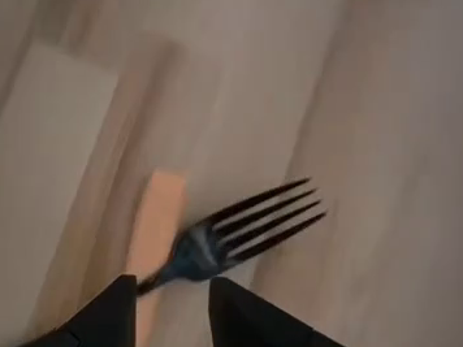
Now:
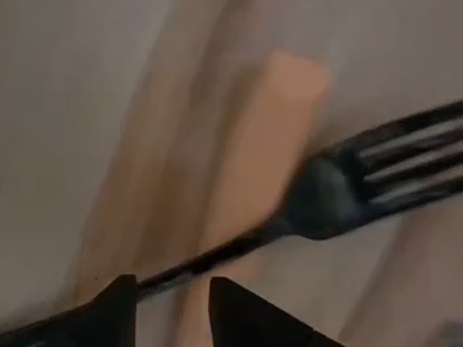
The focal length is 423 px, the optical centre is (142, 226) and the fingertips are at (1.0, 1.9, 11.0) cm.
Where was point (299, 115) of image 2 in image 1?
[174, 204]
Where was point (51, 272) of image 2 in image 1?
[22, 308]
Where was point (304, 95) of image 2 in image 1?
[176, 191]
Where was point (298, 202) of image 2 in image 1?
[181, 256]
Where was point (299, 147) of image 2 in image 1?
[176, 224]
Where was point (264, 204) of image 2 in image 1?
[159, 260]
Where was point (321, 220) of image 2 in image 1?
[197, 267]
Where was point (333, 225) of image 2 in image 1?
[204, 270]
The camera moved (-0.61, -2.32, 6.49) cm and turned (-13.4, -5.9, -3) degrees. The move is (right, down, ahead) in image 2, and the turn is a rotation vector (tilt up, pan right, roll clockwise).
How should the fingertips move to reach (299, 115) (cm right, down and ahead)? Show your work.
In image 1: (174, 204)
Lens distortion: small
Without the rotation = (174, 204) rotated by (13.4, 5.9, 3) degrees = (225, 104)
Disparity in x = 225 − 299 = -74 px
Pixels from centre = 225 − 142 = 83 px
Depth = (focal length × move right − pixels from centre × move ahead) ÷ disparity = (423 × (-0.61) − 83 × 6.49) ÷ (-74) = (-258.03 − 538.67) ÷ (-74) = -796.7 ÷ (-74) = 10.8 cm
Right of the camera = (x − centre x) × depth ÷ focal length = (299 − 142) × 10.8 ÷ 423 = 4.0 cm
Down from the camera = (y − centre y) × depth ÷ focal length = (115 − 226) × 10.8 ÷ 423 = -2.8 cm
From the fingertips = (right, down, depth) − fingertips = (4.0, -2.8, 10.8) − (1.0, 1.9, 11.0) = (3.0, -4.7, -0.2) cm
If I closed now, would that point be between the fingertips? no
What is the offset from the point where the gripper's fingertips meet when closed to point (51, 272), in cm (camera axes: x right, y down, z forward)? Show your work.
In image 1: (22, 308)
Lens distortion: small
Without the rotation = (22, 308) rotated by (13.4, 5.9, 3) degrees = (68, 202)
Disparity in y = 202 − 272 = -70 px
Pixels from centre = 202 − 226 = -24 px
Depth = (focal length × move down − pixels from centre × move ahead) ÷ disparity = (423 × (-2.32) − (-24) × 6.49) ÷ (-70) = (-981.36 − (-155.76)) ÷ (-70) = -825.6 ÷ (-70) = 11.8 cm
Right of the camera = (x − centre x) × depth ÷ focal length = (51 − 142) × 11.8 ÷ 423 = -2.5 cm
Down from the camera = (y − centre y) × depth ÷ focal length = (272 − 226) × 11.8 ÷ 423 = 1.3 cm
From the fingertips = (right, down, depth) − fingertips = (-2.5, 1.3, 11.8) − (1.0, 1.9, 11.0) = (-3.5, -0.6, 0.8) cm
If I closed now, would that point be between the fingertips? maybe
